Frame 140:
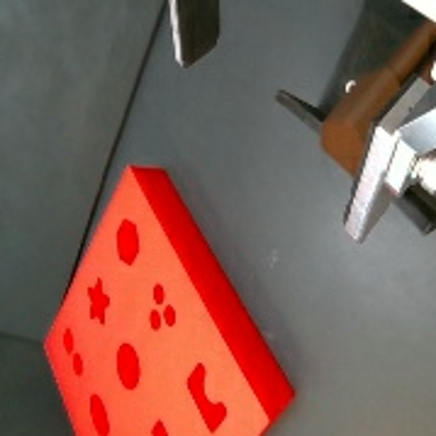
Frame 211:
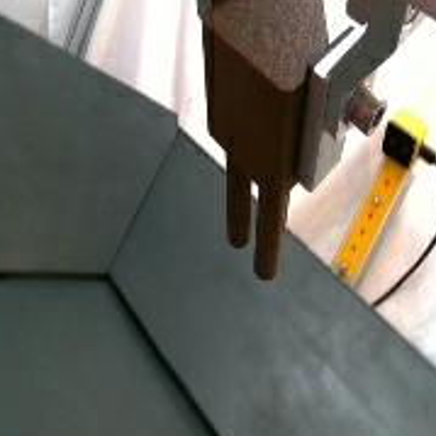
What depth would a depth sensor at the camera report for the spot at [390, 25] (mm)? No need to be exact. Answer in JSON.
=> {"value_mm": 88}
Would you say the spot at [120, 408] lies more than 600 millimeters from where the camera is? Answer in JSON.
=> {"value": false}
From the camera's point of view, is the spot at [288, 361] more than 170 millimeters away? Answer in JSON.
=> {"value": true}
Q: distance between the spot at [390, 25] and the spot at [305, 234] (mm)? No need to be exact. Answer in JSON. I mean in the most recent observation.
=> {"value_mm": 517}
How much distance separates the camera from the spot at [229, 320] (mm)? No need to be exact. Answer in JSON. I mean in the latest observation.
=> {"value_mm": 440}
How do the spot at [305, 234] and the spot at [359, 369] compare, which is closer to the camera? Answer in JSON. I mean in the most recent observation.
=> {"value": "spot at [359, 369]"}
